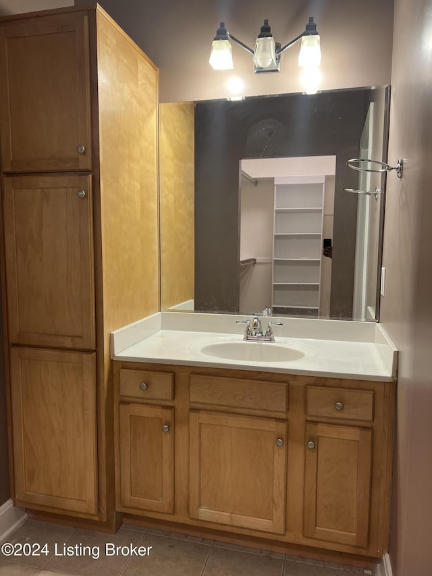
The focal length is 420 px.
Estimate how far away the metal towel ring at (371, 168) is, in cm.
157.9
